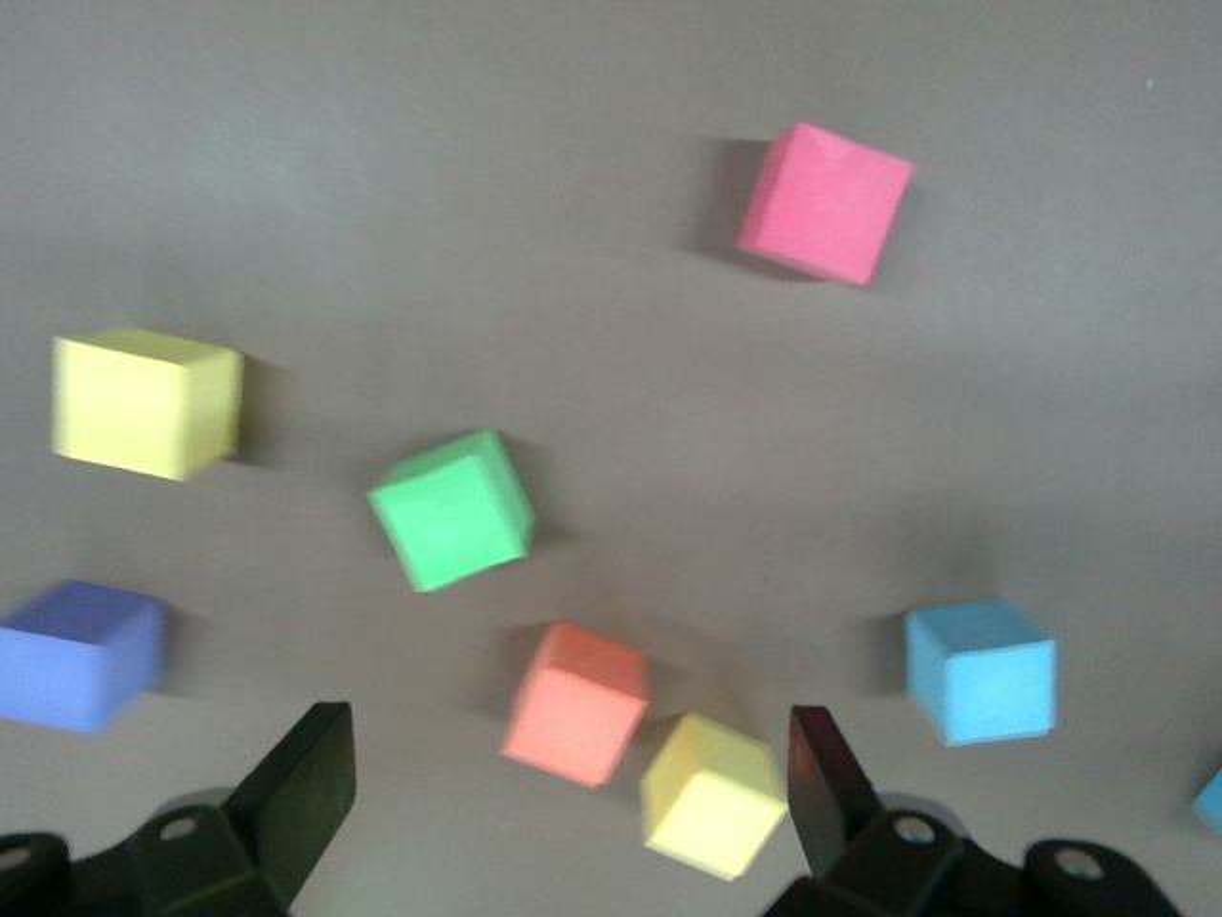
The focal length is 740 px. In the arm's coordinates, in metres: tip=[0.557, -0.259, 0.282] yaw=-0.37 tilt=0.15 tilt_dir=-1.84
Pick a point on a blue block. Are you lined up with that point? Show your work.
Blue block: at (83, 648)
Where the gripper would land: (591, 456)
Offset right in the picture ~ -0.287 m
Offset up in the picture ~ -0.091 m
Picture right, in the arm's axes = (cos(yaw), sin(yaw)) = (cos(-0.37), sin(-0.37)) = (0.932, -0.362)
Picture up, in the arm's axes = (-sin(yaw), cos(yaw)) = (0.362, 0.932)
Move = offset right * picture right + offset up * picture up = -0.287 * (0.932, -0.362) + (-0.091) * (0.362, 0.932) = (-0.300, 0.019) m
New position = tip + move = (0.557, -0.259) + (-0.300, 0.019) = (0.257, -0.240) m
Length of the move = sqrt((-0.300)**2 + 0.019**2) = 0.301 m
Lined up (within 0.02 m)? 0.301 >= 0.02, so no
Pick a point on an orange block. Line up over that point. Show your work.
Orange block: at (583, 696)
Where the gripper would land: (591, 456)
Offset right in the picture ~ -0.007 m
Offset up in the picture ~ -0.127 m
Picture right, in the arm's axes = (cos(yaw), sin(yaw)) = (cos(-0.37), sin(-0.37)) = (0.932, -0.362)
Picture up, in the arm's axes = (-sin(yaw), cos(yaw)) = (0.362, 0.932)
Move = offset right * picture right + offset up * picture up = -0.007 * (0.932, -0.362) + (-0.127) * (0.362, 0.932) = (-0.052, -0.116) m
New position = tip + move = (0.557, -0.259) + (-0.052, -0.116) = (0.505, -0.375) m
Length of the move = sqrt((-0.052)**2 + (-0.116)**2) = 0.127 m
Lined up before moving (within 0.02 m)? 0.127 >= 0.02, so no
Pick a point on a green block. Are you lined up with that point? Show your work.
Green block: at (451, 507)
Where the gripper would land: (591, 456)
Offset right in the picture ~ -0.073 m
Offset up in the picture ~ -0.011 m
Picture right, in the arm's axes = (cos(yaw), sin(yaw)) = (cos(-0.37), sin(-0.37)) = (0.932, -0.362)
Picture up, in the arm's axes = (-sin(yaw), cos(yaw)) = (0.362, 0.932)
Move = offset right * picture right + offset up * picture up = -0.073 * (0.932, -0.362) + (-0.011) * (0.362, 0.932) = (-0.072, 0.016) m
New position = tip + move = (0.557, -0.259) + (-0.072, 0.016) = (0.485, -0.243) m
Length of the move = sqrt((-0.072)**2 + 0.016**2) = 0.074 m
Lined up (within 0.02 m)? 0.074 >= 0.02, so no
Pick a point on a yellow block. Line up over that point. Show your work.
Yellow block: at (146, 400)
Where the gripper would land: (591, 456)
Offset right in the picture ~ -0.224 m
Offset up in the picture ~ 0.049 m
Picture right, in the arm's axes = (cos(yaw), sin(yaw)) = (cos(-0.37), sin(-0.37)) = (0.932, -0.362)
Picture up, in the arm's axes = (-sin(yaw), cos(yaw)) = (0.362, 0.932)
Move = offset right * picture right + offset up * picture up = -0.224 * (0.932, -0.362) + 0.049 * (0.362, 0.932) = (-0.191, 0.127) m
New position = tip + move = (0.557, -0.259) + (-0.191, 0.127) = (0.366, -0.132) m
Length of the move = sqrt((-0.191)**2 + 0.127**2) = 0.229 m
Lined up before moving (within 0.02 m)? 0.229 >= 0.02, so no
